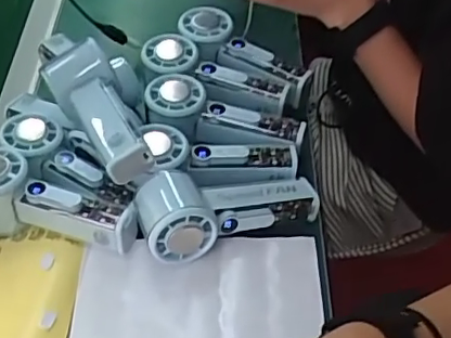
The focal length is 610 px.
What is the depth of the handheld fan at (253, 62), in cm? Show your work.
Edges: (181, 15), (300, 101)
Physical size ≈ 15.6 cm
Apparent size = √((300 - 181)² + (101 - 15)²) = 147 px
Depth = focal length · physical size / apparent size = 610 · 15.6 / 147 = 64.7 cm
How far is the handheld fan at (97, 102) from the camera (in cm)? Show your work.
Edges: (64, 52), (139, 177)
Physical size ≈ 12.7 cm
Apparent size = √((139 - 64)² + (177 - 52)²) = 146 px
Depth = focal length · physical size / apparent size = 610 · 12.7 / 146 = 53.1 cm
